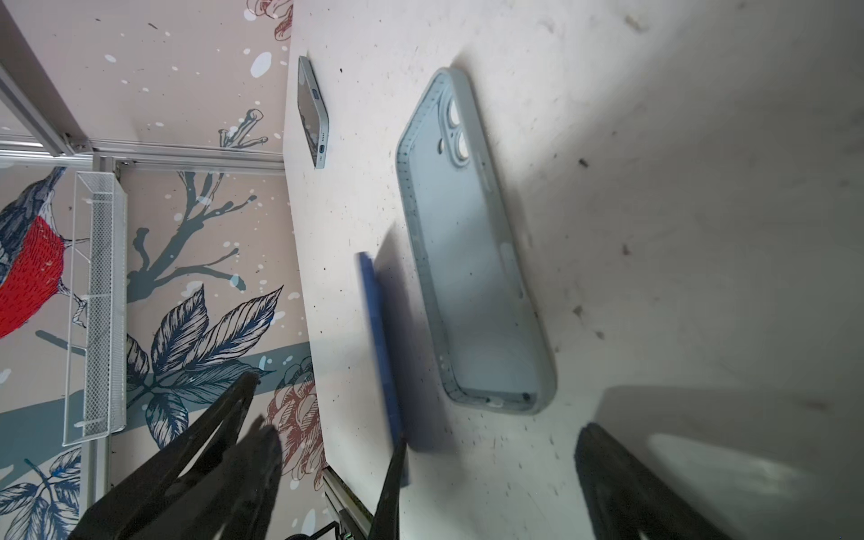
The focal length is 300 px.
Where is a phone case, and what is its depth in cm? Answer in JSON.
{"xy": [496, 372], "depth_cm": 14.5}
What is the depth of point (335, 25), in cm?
31.1
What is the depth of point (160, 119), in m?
0.65
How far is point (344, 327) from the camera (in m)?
0.39
